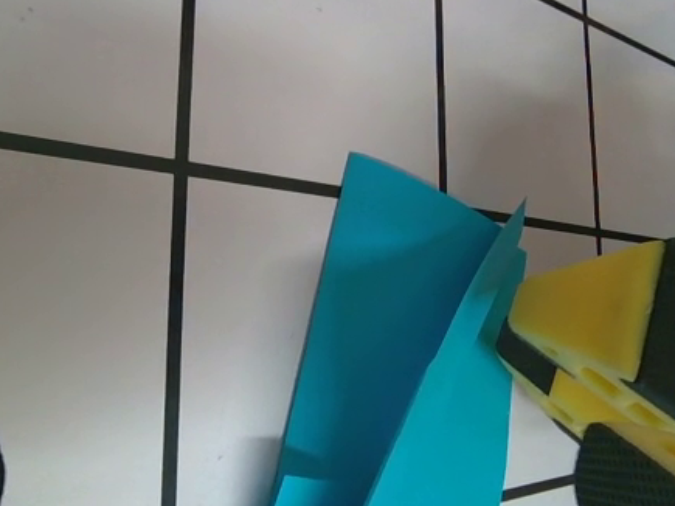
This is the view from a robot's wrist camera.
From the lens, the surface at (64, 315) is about 14 cm away.
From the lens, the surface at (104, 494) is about 14 cm away.
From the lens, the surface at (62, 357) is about 13 cm away.
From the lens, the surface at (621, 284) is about 15 cm away.
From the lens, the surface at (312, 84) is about 19 cm away.
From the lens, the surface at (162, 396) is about 15 cm away.
